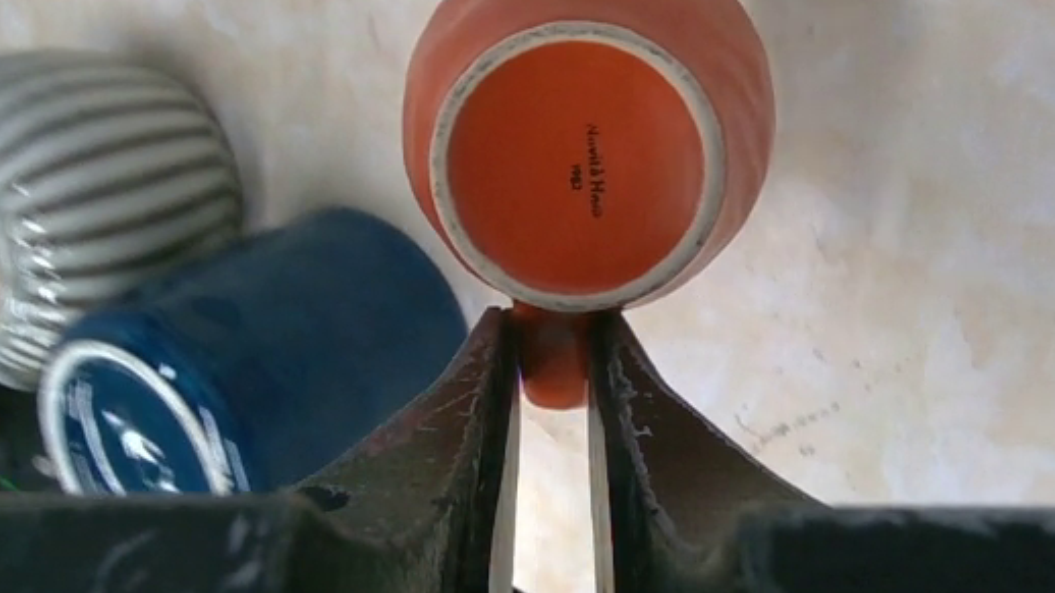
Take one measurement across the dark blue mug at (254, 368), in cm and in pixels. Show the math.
Actual size ~ 11.4 cm
Endpoints: (52, 457), (447, 284)
Apparent size = sqrt((447 - 52)**2 + (457 - 284)**2) = 431 px
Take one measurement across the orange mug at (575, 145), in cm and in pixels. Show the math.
Actual size ~ 5.1 cm
Endpoints: (434, 16), (705, 263)
Apparent size = sqrt((705 - 434)**2 + (263 - 16)**2) = 367 px
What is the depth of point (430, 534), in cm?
6.0
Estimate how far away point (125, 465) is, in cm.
21.8
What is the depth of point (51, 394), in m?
0.226
